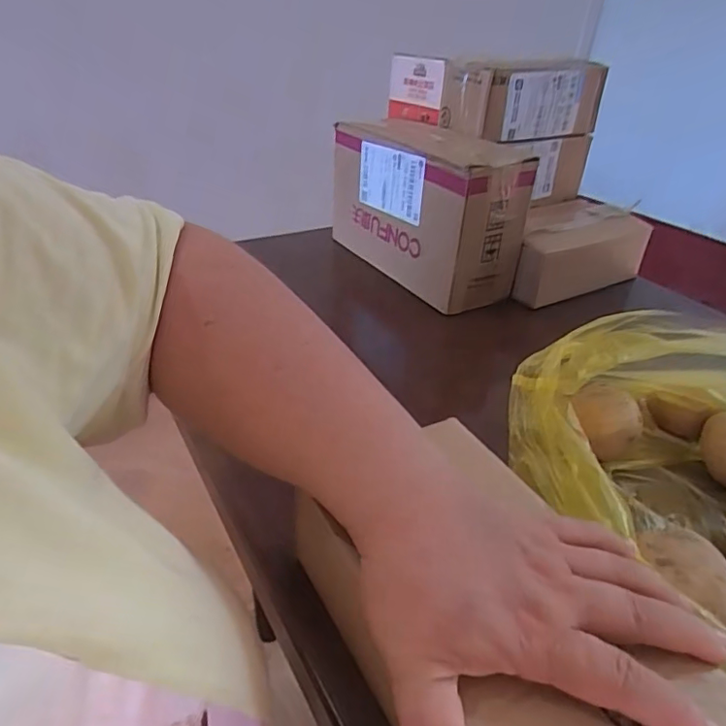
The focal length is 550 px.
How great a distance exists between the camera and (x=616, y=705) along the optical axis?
20.2 centimetres

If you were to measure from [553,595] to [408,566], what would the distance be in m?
0.062

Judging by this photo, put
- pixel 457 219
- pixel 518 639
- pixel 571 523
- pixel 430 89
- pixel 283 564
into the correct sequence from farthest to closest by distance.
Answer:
pixel 430 89
pixel 457 219
pixel 283 564
pixel 571 523
pixel 518 639

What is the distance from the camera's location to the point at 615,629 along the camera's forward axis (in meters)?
0.226

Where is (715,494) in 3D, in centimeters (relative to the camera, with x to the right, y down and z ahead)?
(26.7, 9.9, 41.5)

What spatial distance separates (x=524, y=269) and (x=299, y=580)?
0.456 metres

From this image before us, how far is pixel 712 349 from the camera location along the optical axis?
376 mm

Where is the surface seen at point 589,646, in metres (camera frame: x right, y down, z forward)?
(0.088, 0.111, 0.214)

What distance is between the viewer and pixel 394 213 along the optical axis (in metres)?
0.683

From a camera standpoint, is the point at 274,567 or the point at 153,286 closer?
the point at 153,286

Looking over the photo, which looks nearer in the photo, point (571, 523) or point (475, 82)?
point (571, 523)

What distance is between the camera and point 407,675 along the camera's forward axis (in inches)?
8.03

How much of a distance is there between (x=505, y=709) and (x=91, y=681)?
150mm

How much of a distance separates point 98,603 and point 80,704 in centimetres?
3.1

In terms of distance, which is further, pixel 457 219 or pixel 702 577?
pixel 457 219

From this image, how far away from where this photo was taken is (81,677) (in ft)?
0.513

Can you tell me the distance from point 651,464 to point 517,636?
0.279m

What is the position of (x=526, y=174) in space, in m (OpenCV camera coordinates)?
(0.179, -0.207, 0.601)

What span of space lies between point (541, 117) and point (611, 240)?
18.6 cm

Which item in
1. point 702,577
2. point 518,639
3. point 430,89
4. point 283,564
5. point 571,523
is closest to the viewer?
point 518,639

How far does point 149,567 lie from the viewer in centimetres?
20.5

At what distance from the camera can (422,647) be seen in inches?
8.10

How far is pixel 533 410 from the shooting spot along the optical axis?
0.391m
